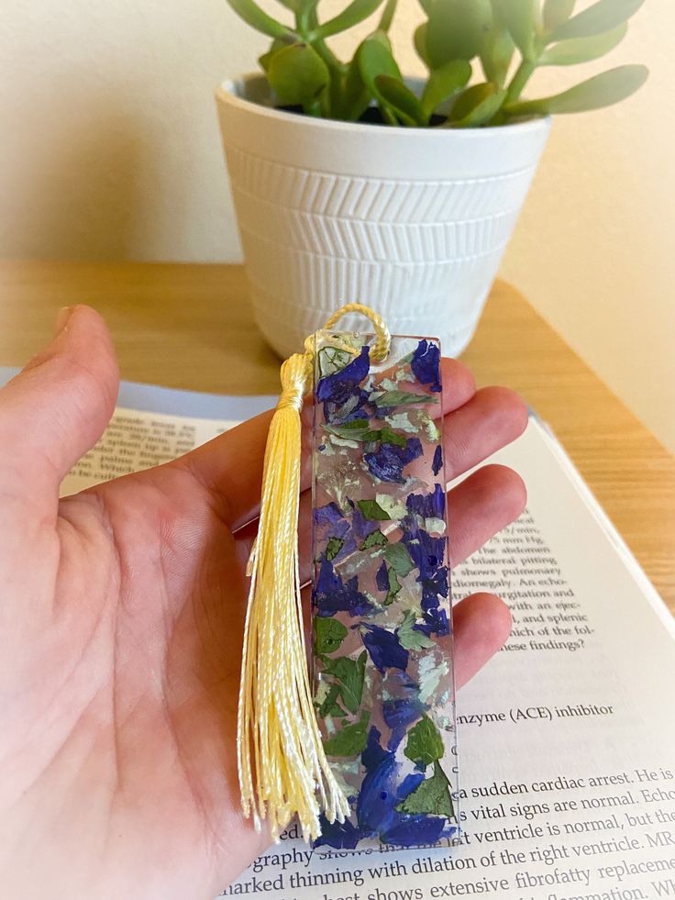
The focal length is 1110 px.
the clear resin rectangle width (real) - 0.037 m
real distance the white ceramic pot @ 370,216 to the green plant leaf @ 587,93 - 0.083 m
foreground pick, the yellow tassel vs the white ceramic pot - the yellow tassel
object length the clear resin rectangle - 0.141 m
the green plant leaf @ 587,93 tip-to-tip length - 0.048 m
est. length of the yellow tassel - 0.130 m
